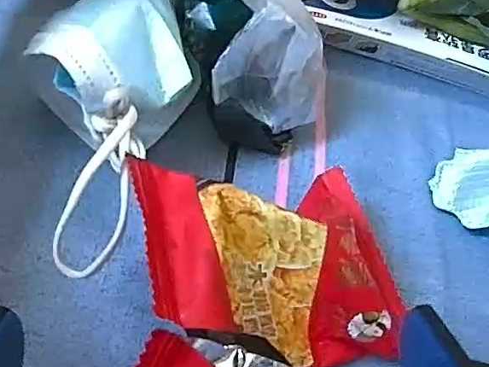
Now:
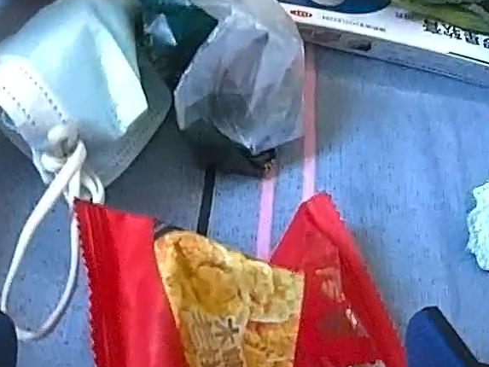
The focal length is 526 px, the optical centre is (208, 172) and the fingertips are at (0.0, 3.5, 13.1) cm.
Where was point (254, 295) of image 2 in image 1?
[283, 243]
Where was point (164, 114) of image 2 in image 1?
[194, 93]
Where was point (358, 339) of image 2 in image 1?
[368, 289]
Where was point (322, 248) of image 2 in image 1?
[337, 211]
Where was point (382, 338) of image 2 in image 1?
[386, 297]
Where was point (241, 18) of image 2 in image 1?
[275, 10]
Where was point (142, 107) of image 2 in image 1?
[185, 81]
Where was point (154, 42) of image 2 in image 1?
[194, 26]
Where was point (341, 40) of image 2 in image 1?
[350, 42]
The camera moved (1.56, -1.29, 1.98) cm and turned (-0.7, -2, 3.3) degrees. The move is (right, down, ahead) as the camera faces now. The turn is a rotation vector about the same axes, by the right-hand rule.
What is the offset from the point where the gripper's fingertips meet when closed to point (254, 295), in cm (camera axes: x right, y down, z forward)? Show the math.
In image 1: (283, 243)
Lens distortion: small
With the camera's turn undone = (283, 243) rotated by (0.7, 2, -3.3) degrees = (306, 232)
Shift in y = 232 - 295 = -63 px
Pixels from centre = 232 - 172 = 60 px
Depth = (focal length · move down - pixels from centre · move ahead) / shift = (526 · (-1.29) - 60 · 1.98) / (-63) = (-678.54 - 118.8) / (-63) = -797.34 / (-63) = 12.7 cm
Right of the camera = (x - centre x) · depth / focal length = (254 - 208) · 12.7 / 526 = 1.1 cm
Down from the camera = (y - centre y) · depth / focal length = (295 - 172) · 12.7 / 526 = 3.0 cm
From the fingertips = (right, down, depth) - fingertips = (1.1, 3.0, 12.7) - (0.0, 3.5, 13.1) = (1.1, -0.5, -0.4) cm
Would closing now pinch that exact spot? yes
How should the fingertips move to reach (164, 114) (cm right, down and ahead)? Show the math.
In image 1: (194, 93)
Lens distortion: small
With the camera's turn undone = (194, 93) rotated by (0.7, 2, -3.3) degrees = (208, 87)
Shift in x = 208 - 164 = 44 px
Pixels from centre = 208 - 208 = 0 px
Depth = (focal length · move right - pixels from centre · move ahead) / shift = (526 · 1.56 - 0 · 1.98) / 44 = (820.56 - 0) / 44 = 820.56 / 44 = 18.6 cm
Right of the camera = (x - centre x) · depth / focal length = (164 - 208) · 18.6 / 526 = -1.6 cm
Down from the camera = (y - centre y) · depth / focal length = (114 - 172) · 18.6 / 526 = -2.1 cm
From the fingertips = (right, down, depth) - fingertips = (-1.6, -2.1, 18.6) - (0.0, 3.5, 13.1) = (-1.6, -5.6, 5.5) cm
Would closing now pinch that exact spot? no
